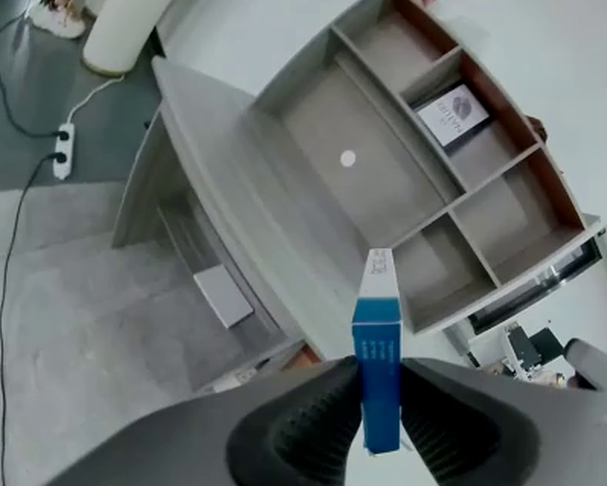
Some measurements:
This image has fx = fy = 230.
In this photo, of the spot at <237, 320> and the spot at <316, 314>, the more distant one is the spot at <237, 320>.
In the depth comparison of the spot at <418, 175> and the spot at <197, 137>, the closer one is the spot at <197, 137>.
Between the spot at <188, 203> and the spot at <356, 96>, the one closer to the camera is the spot at <356, 96>.
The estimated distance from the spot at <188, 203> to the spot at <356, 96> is 72.6 cm.
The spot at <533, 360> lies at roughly 160.8 cm from the camera.
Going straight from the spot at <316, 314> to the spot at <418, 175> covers 50.0 cm.
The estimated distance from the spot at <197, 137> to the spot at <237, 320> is 56.4 cm.
